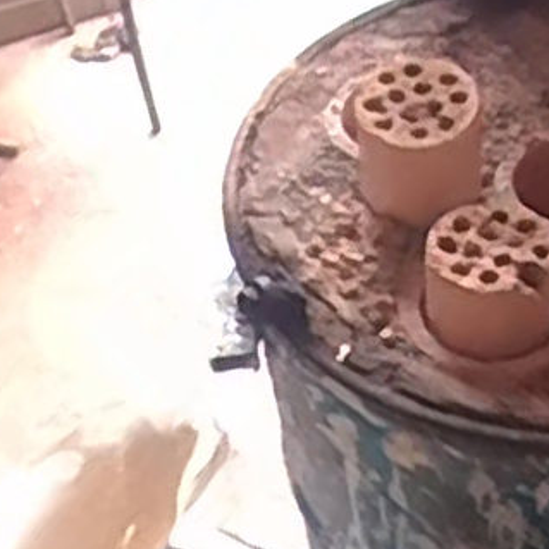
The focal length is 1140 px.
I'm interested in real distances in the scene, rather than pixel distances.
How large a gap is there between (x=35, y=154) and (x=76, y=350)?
517 millimetres

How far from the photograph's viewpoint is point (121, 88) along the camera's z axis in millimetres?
2275

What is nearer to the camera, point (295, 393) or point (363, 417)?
point (363, 417)

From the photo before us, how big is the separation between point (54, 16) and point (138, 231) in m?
0.686

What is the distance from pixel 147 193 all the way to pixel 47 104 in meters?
0.381

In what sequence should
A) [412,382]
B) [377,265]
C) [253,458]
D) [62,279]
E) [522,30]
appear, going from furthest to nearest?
[62,279]
[253,458]
[522,30]
[377,265]
[412,382]

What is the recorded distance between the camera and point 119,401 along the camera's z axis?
1719 mm

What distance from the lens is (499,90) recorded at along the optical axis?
1089mm

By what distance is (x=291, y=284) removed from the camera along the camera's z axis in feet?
2.770

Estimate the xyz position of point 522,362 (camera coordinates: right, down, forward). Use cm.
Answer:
(18.1, 6.4, 82.3)

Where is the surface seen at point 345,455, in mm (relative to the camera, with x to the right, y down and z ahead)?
(56, 142, 898)

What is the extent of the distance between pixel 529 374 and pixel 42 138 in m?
1.568

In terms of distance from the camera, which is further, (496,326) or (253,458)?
(253,458)

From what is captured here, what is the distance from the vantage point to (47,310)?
6.210 feet

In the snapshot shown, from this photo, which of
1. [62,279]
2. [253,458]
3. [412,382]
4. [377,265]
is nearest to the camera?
[412,382]

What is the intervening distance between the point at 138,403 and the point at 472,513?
0.938m

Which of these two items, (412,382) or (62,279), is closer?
(412,382)

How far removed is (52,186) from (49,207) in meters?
0.062

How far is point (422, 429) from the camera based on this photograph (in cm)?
78.0

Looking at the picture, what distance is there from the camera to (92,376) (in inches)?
69.92

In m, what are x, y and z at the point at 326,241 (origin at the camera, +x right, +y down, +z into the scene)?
(0.042, -0.026, 0.923)

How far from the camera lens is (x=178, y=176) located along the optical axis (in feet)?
6.816

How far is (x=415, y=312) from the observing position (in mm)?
859
